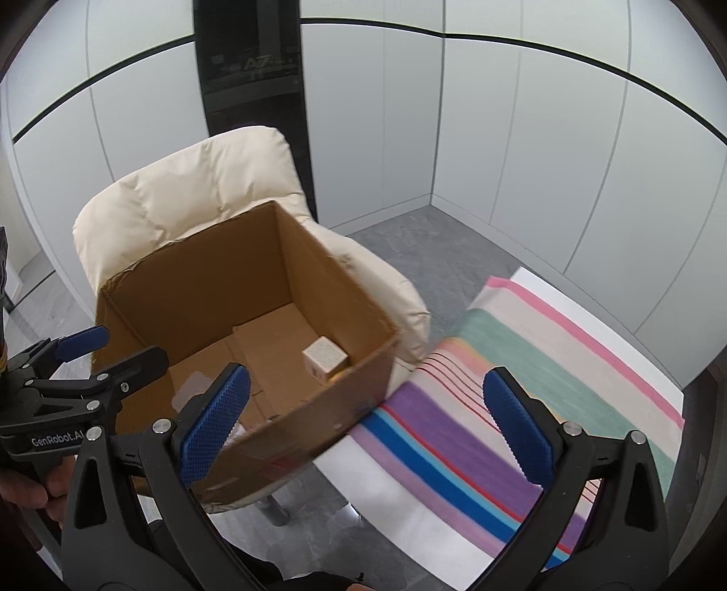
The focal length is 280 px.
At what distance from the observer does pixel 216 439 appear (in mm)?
75

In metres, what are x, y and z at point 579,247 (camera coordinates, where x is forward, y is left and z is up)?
(0.935, -0.926, 0.170)

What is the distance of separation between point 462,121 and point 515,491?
144.6cm

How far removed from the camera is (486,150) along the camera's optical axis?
1.14 meters

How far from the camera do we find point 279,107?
2.701 ft

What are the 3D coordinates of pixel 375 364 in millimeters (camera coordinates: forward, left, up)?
(230, -9, -66)

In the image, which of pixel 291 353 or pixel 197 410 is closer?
pixel 197 410

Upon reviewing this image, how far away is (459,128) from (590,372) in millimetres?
1280

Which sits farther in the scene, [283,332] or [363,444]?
[283,332]

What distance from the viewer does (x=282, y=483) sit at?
33.0 centimetres

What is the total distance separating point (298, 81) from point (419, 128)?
27.02 inches

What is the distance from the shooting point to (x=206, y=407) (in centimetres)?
7.5

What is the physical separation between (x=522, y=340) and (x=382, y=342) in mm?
283

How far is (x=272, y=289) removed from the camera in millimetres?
473

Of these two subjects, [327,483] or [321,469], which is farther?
[327,483]

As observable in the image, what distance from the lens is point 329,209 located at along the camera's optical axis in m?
1.25

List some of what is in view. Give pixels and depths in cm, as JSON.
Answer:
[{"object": "striped cloth", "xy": [583, 379], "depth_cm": 34.2}, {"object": "dark column", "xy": [255, 91], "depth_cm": 73.5}, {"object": "white cube box", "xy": [324, 359], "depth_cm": 38.4}, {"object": "open cardboard box", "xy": [318, 273], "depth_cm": 34.7}, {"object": "cream padded chair", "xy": [205, 182], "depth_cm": 48.0}]

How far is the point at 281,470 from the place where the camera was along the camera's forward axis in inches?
11.01
